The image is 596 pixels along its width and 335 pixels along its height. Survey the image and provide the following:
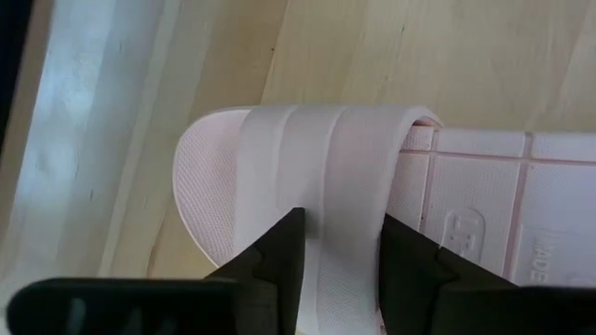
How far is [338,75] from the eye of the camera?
0.521ft

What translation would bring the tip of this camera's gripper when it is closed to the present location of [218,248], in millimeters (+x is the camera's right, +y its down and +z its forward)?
(-50, 19, 36)

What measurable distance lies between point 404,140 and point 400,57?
7.4 centimetres

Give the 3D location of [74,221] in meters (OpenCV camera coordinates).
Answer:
(-0.168, 0.037, 0.222)

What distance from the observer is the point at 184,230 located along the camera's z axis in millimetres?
188

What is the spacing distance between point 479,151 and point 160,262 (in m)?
0.190

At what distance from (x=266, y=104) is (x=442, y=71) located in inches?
3.63

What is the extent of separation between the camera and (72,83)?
0.227 m

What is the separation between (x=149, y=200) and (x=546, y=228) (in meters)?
0.204

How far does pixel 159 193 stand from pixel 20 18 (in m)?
0.206

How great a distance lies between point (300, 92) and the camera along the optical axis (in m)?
0.166

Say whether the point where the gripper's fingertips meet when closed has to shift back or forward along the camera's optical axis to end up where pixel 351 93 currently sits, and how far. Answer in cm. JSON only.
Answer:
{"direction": "forward", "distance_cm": 4.7}

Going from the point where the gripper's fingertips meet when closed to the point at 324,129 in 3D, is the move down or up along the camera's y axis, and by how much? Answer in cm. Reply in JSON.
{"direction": "up", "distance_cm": 3.2}

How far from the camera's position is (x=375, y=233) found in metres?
0.083

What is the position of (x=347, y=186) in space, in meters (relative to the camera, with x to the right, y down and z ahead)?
(0.014, 0.005, 0.091)

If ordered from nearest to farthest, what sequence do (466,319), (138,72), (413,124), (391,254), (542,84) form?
(466,319) < (391,254) < (413,124) < (542,84) < (138,72)

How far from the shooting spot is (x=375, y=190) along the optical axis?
87mm

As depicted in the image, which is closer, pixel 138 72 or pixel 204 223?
pixel 204 223

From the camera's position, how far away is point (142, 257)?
199mm

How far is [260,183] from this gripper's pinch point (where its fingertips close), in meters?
0.029

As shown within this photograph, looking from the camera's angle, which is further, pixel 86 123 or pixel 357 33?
pixel 86 123

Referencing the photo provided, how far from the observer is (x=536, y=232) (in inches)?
3.10

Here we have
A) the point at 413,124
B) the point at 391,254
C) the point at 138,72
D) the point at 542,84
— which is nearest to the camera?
the point at 391,254

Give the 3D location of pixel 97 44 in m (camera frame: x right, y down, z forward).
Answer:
(-0.150, -0.093, 0.219)

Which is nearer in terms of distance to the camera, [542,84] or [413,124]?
[413,124]

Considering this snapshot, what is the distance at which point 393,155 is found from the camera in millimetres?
87

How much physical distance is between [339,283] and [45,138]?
0.866ft
